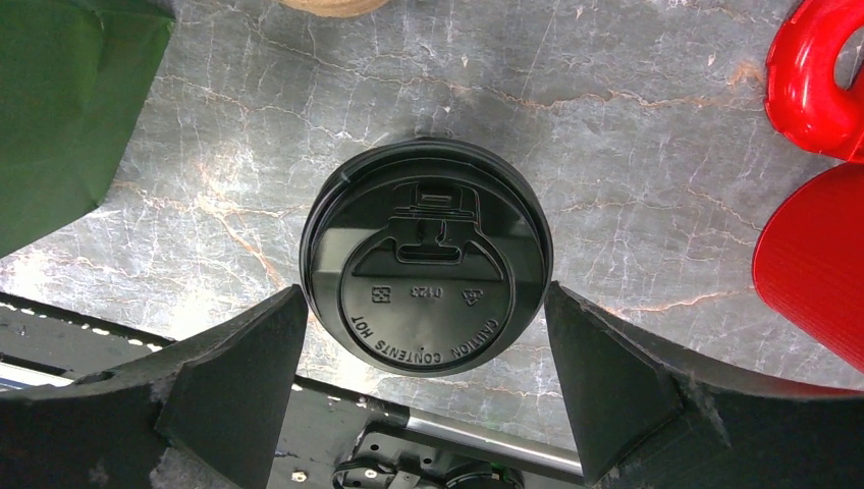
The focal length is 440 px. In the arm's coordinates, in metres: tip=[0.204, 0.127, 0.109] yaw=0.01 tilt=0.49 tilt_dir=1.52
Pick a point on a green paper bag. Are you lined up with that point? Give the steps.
Green paper bag: at (82, 46)
Going straight down, the gripper lands at: (425, 295)
Offset right in the picture ≈ -0.117 m
Offset up in the picture ≈ 0.078 m
Picture right, in the arm's axes = (cos(yaw), sin(yaw)) = (cos(0.01), sin(0.01)) = (1.000, 0.010)
Picture up, in the arm's axes = (-sin(yaw), cos(yaw)) = (-0.010, 1.000)
Move = offset right · picture right + offset up · picture up = -0.117 · (1.000, 0.010) + 0.078 · (-0.010, 1.000) = (-0.118, 0.077) m
New position = tip + move = (0.204, 0.127) + (-0.118, 0.077) = (0.086, 0.204) m
Length of the move = √((-0.118)² + 0.077²) = 0.141 m
Lined up (within 0.02 m)? 0.141 ≥ 0.02, so no
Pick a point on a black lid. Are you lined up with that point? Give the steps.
Black lid: at (427, 241)
Going straight down, the gripper lands at: (425, 295)
Offset right in the picture ≈ 0.001 m
Offset up in the picture ≈ 0.019 m
Picture right, in the arm's axes = (cos(yaw), sin(yaw)) = (cos(0.01), sin(0.01)) = (1.000, 0.010)
Picture up, in the arm's axes = (-sin(yaw), cos(yaw)) = (-0.010, 1.000)
Move = offset right · picture right + offset up · picture up = 0.001 · (1.000, 0.010) + 0.019 · (-0.010, 1.000) = (0.001, 0.019) m
New position = tip + move = (0.204, 0.127) + (0.001, 0.019) = (0.205, 0.146) m
Length of the move = √(0.001² + 0.019²) = 0.019 m
Lined up (within 0.02 m)? 0.019 < 0.02, so yes
